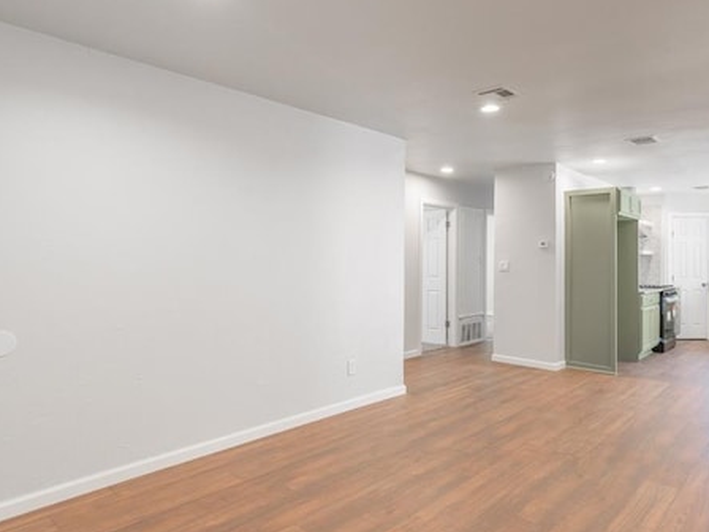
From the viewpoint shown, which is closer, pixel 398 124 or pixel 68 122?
pixel 68 122

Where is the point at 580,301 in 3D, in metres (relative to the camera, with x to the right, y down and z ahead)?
(2.82, 0.44, 5.96)

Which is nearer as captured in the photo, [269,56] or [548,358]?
[269,56]

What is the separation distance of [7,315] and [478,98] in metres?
3.27

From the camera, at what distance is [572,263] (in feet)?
19.8

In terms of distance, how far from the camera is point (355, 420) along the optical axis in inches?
167

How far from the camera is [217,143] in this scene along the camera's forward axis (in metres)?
3.60

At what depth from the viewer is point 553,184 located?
5.88 metres

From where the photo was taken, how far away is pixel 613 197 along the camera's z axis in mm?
5598

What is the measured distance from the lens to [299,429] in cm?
404

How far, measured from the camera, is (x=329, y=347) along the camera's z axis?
439cm

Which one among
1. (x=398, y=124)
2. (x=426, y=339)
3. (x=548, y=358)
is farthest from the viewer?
(x=426, y=339)

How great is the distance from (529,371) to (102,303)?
185 inches

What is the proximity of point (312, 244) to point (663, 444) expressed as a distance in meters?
3.13

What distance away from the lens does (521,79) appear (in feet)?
10.4

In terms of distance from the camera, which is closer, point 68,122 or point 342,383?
point 68,122

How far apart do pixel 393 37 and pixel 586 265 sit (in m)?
4.39

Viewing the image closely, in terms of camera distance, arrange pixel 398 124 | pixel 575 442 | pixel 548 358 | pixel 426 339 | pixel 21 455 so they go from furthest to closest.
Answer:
pixel 426 339, pixel 548 358, pixel 398 124, pixel 575 442, pixel 21 455

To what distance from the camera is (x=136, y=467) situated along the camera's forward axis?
10.7 feet

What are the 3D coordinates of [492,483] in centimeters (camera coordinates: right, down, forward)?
(85, 132, 300)

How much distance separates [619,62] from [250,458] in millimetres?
3501

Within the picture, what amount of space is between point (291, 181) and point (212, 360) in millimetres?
1512

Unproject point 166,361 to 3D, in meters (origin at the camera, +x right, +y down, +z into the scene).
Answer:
(-1.22, 0.62, 3.38)
